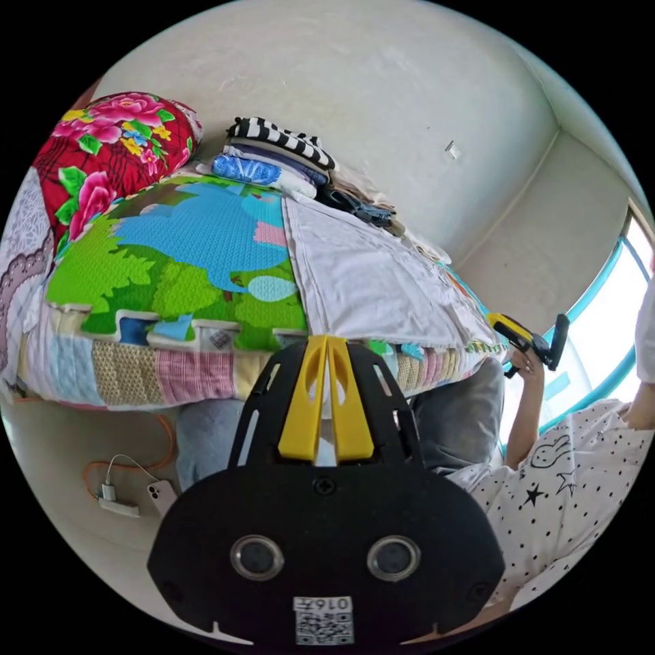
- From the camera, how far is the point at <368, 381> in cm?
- 8.8 cm
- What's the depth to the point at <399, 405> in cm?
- 7.6 cm
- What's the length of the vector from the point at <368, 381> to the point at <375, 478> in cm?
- 4.6 cm
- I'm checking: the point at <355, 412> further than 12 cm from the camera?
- No
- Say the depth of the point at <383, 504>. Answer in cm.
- 4.0 cm
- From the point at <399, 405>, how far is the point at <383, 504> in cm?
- 4.3 cm
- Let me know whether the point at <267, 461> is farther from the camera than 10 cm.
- No
